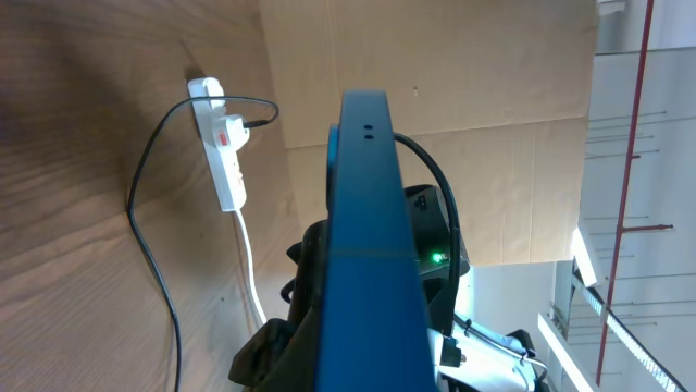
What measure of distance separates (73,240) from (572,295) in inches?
162.65

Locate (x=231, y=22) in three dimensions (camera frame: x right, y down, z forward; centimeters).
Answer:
(-23.6, -34.3, 69.1)

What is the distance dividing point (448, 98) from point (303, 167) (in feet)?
1.409

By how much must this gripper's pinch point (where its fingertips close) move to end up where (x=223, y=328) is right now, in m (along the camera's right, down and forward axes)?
(-0.195, 0.168, 0.444)

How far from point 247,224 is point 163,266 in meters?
0.257

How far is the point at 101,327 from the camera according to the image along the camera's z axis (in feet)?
1.041

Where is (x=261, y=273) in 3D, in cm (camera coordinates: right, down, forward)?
(-18.2, 15.7, 71.7)

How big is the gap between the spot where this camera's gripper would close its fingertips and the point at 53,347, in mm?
303

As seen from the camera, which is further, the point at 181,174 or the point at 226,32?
the point at 226,32

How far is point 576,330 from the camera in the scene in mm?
3599

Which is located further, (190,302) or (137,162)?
(190,302)

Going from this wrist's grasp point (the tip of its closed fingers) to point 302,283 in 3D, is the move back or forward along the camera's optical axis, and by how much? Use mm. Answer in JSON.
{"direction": "forward", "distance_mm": 149}

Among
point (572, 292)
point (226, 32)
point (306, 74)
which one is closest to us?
point (226, 32)

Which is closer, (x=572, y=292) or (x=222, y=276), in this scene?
(x=222, y=276)

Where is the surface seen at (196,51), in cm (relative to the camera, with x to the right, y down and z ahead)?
(-23.9, -22.4, 54.2)

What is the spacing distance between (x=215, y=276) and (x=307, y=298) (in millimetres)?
354

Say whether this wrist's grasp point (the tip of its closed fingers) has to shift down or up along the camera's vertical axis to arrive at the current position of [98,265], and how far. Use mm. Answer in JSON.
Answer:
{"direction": "down", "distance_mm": 29}

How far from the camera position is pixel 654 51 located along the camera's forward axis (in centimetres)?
263.8

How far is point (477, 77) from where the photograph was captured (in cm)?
86.0

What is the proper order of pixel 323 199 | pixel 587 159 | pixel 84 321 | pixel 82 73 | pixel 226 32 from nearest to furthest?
pixel 84 321, pixel 82 73, pixel 226 32, pixel 323 199, pixel 587 159

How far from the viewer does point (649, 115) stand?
2.793 m

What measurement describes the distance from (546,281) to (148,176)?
3.977 meters

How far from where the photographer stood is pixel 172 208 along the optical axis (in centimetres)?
44.2

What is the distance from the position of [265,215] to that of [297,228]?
0.844ft

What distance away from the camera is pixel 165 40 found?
46.3 cm

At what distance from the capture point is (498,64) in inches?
33.23

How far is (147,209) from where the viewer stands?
1.298ft
